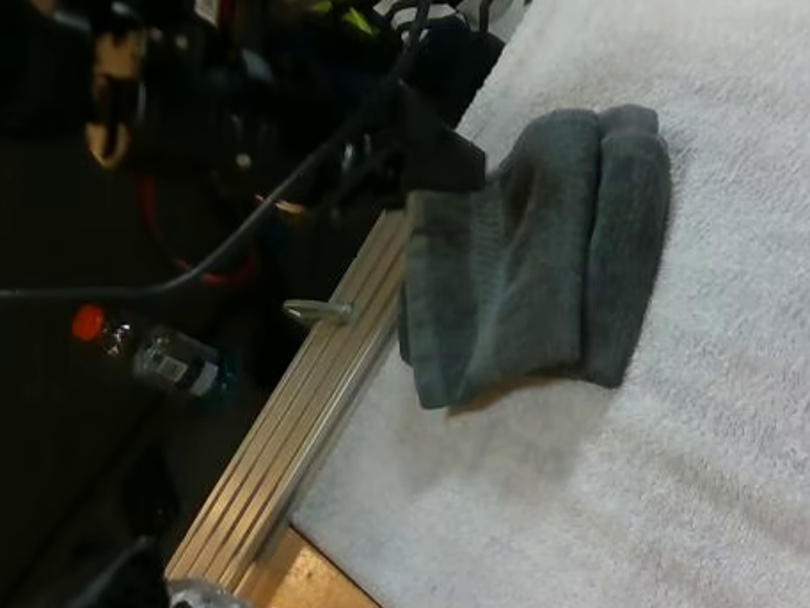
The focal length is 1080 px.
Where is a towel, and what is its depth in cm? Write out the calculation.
Position in the image: (542, 256)
Endpoints: (528, 125), (542, 375)
Apparent span = sqrt((542 - 528)**2 + (375 - 125)**2) = 250 px
True span ~ 14.8 cm
Depth = focal length * true span / apparent span = 1080 * 14.8 / 250 = 63.9 cm
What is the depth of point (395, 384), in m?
0.691
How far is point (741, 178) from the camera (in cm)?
54.0
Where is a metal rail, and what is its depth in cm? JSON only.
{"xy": [320, 399], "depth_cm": 74.1}
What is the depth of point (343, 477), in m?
0.690
